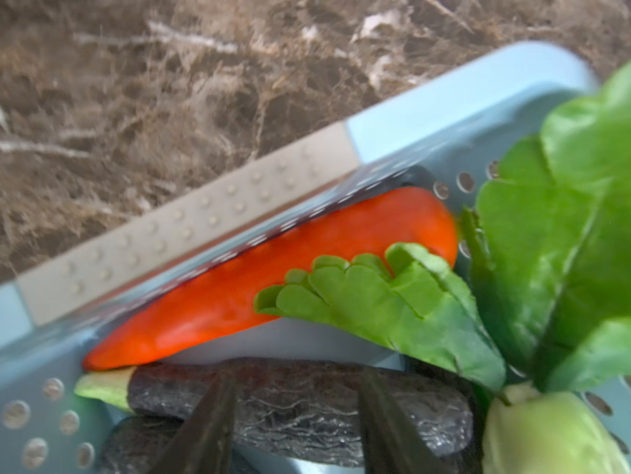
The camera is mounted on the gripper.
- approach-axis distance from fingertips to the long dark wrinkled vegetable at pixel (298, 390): 0.011m.
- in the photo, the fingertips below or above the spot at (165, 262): Below.
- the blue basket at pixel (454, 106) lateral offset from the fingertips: 0.039m right.
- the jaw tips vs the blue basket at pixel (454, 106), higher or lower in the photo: Lower.
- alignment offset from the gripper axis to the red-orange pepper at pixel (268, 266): 0.010m left, 0.027m up.
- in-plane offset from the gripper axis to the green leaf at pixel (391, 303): 0.035m right, 0.026m up.
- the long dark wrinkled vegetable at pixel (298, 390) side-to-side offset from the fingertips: 0.002m right.
